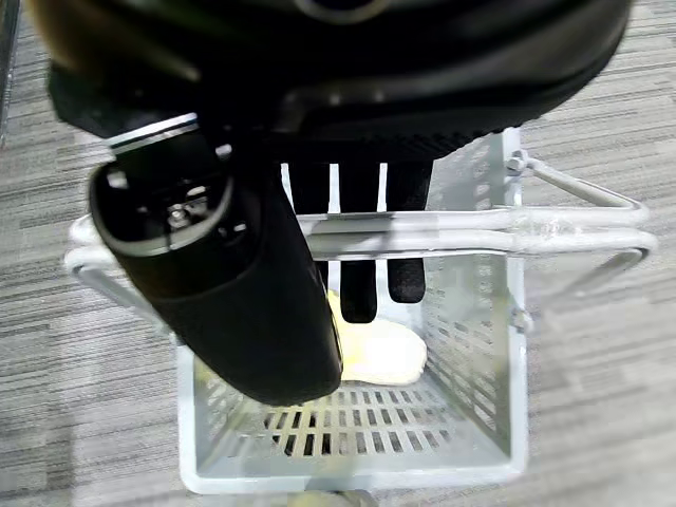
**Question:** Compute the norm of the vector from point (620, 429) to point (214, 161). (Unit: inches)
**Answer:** It comes to 31.7 inches.

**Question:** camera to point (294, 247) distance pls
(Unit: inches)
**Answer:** Depth: 2.7 inches.

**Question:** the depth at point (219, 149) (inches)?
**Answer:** 2.2 inches or so.

